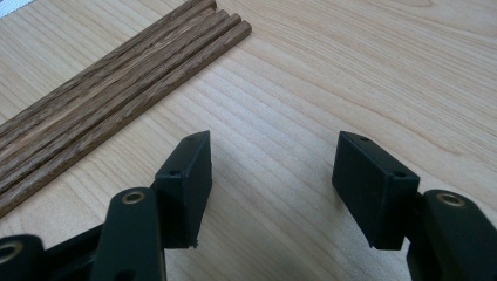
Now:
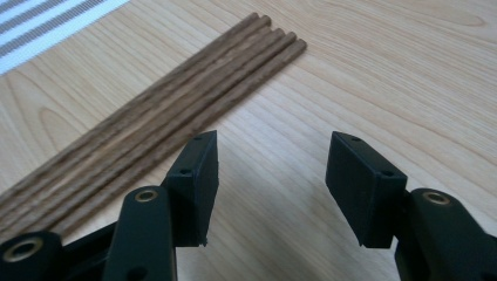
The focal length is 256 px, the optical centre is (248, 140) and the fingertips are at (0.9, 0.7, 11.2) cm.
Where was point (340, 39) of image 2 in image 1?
[287, 20]
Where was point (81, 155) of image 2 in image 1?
out of view
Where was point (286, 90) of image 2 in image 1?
[227, 74]
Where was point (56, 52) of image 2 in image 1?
out of view
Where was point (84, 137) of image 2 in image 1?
[1, 128]
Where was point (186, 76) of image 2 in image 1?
[120, 61]
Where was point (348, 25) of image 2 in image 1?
[297, 6]
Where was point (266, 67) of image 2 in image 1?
[207, 50]
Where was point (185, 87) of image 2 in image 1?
[118, 72]
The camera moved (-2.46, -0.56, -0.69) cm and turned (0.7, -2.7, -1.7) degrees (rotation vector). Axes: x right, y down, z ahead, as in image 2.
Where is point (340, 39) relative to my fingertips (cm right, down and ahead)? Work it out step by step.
Same point in image 1: (287, 20)
Lens distortion: small
Corrected for the turn = (287, 20) rotated by (-0.7, 2.7, 1.7) degrees = (303, 24)
Shift in x = 303 − 340 = -37 px
Pixels from centre = 303 − 248 = 55 px
Depth = (focal length × move right − pixels from centre × move ahead) / shift = (256 × (-2.46) − 55 × (-0.69)) / (-37) = (-629.76 − (-37.95)) / (-37) = -591.81 / (-37) = 16.0 cm
Right of the camera = (x − centre x) × depth / focal length = (340 − 248) × 16.0 / 256 = 5.8 cm
Down from the camera = (y − centre y) × depth / focal length = (39 − 140) × 16.0 / 256 = -6.3 cm
Offset = (right, down, depth) − fingertips = (5.8, -6.3, 16.0) − (0.9, 0.7, 11.2) = (4.9, -7.0, 4.8) cm
Between the fingers? no
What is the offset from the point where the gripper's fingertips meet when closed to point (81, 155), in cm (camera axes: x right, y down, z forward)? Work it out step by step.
Same point in image 1: out of view, so can't triangulate
Depth by eye ≈ 12.2 cm
Right of the camera = (x − centre x) × depth / focal length = (81 − 248) × 12.2 / 256 = -8.0 cm
Down from the camera = (y − centre y) × depth / focal length = (155 − 140) × 12.2 / 256 = 0.7 cm
Offset = (right, down, depth) − fingertips = (-8.0, 0.7, 12.2) − (0.9, 0.7, 11.2) = (-8.9, 0.0, 1.0) cm
Between the fingers? no
